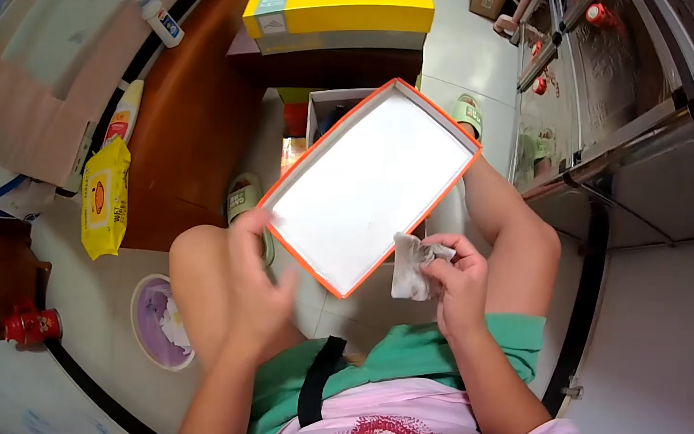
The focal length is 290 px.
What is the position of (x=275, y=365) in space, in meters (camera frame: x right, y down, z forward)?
(-0.099, 0.195, 0.341)

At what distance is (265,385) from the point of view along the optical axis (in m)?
0.312

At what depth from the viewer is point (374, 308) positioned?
741 mm

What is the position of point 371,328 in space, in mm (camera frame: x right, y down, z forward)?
(64, 299, 736)

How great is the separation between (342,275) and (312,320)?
0.453m

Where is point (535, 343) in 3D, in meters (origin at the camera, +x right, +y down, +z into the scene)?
(0.296, 0.196, 0.352)

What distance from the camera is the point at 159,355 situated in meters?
0.526

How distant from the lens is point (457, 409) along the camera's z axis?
28.5 centimetres

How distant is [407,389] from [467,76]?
0.994 m

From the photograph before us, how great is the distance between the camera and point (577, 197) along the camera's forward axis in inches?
28.32

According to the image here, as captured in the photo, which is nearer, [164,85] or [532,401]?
[532,401]

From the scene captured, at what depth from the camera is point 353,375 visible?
33.0cm

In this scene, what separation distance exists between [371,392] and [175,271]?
29.7 centimetres

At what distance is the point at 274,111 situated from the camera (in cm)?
87.6

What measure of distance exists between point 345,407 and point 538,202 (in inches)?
34.34

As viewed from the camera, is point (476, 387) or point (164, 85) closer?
point (476, 387)

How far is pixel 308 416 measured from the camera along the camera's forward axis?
0.951 ft

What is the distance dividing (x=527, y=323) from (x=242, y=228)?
404 millimetres

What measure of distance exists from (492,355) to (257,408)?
0.290 m

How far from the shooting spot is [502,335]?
1.093ft
